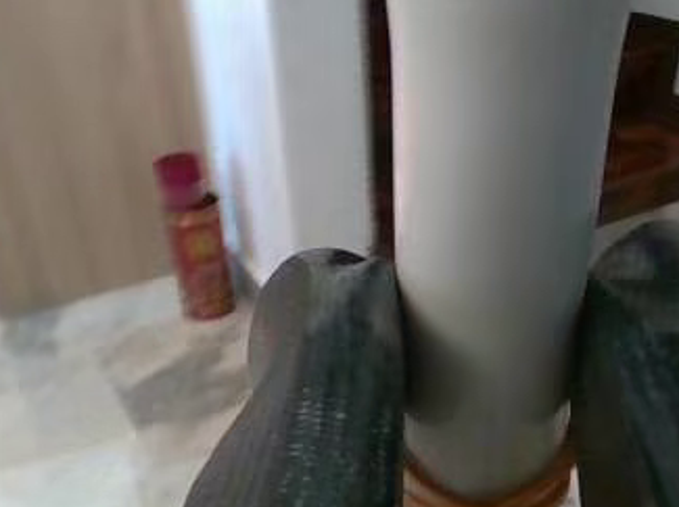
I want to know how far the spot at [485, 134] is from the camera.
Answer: About 7.5 cm.
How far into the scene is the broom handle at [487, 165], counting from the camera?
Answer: About 7.6 cm.
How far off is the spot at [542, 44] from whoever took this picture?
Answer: About 7.2 cm.
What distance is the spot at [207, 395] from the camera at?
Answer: About 141.9 cm.
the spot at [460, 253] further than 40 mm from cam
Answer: Yep.
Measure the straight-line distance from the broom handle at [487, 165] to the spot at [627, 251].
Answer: About 2.7 cm.
